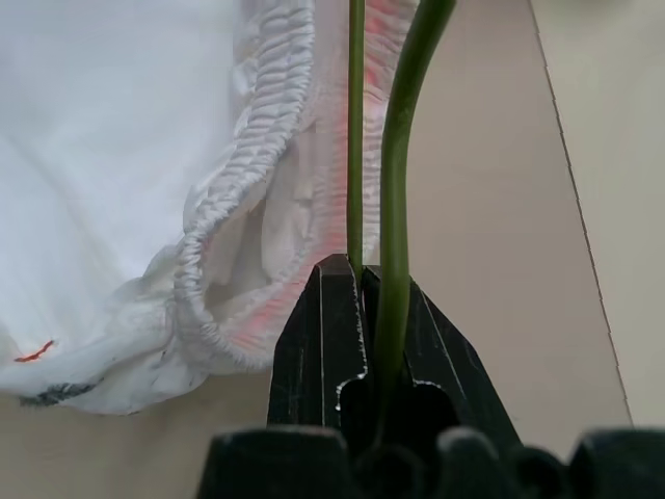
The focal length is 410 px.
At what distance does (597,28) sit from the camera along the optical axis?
26.6 cm

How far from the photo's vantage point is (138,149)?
15.7 cm

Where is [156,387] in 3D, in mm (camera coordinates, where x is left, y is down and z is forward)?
(44, 35, 103)

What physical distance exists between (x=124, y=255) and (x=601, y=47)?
304 mm

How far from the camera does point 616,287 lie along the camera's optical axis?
0.221m

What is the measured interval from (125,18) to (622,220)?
0.878ft

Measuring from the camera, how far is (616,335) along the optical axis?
0.701ft

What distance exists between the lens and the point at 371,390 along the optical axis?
0.197 feet

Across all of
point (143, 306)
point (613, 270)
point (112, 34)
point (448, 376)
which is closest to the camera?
point (448, 376)

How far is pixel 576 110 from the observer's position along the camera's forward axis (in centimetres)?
24.1

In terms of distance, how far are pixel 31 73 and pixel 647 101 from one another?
33.9cm

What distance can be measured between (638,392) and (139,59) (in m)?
0.278

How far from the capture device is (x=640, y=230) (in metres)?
0.238

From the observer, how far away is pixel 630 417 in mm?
205

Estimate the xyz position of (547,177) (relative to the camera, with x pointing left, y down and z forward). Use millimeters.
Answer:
(-117, -39, 220)

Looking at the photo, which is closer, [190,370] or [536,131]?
[190,370]

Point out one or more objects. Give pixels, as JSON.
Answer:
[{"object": "hanger", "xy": [397, 156]}]

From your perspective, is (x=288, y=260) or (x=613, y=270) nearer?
(x=288, y=260)
